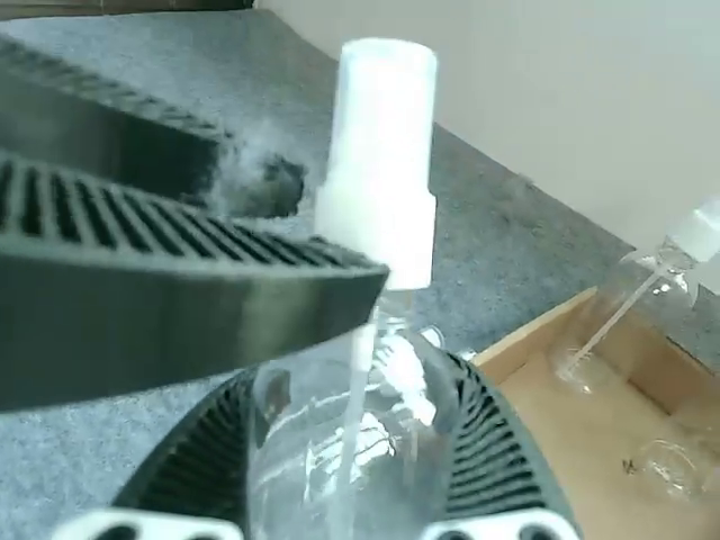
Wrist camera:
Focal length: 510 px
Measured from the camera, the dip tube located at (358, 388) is 0.09m away.
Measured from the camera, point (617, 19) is 0.39m away.
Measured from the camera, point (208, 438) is 0.09m away.
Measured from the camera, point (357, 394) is 0.09m away.
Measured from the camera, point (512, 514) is 0.07m away.
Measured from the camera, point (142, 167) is 0.10m away.
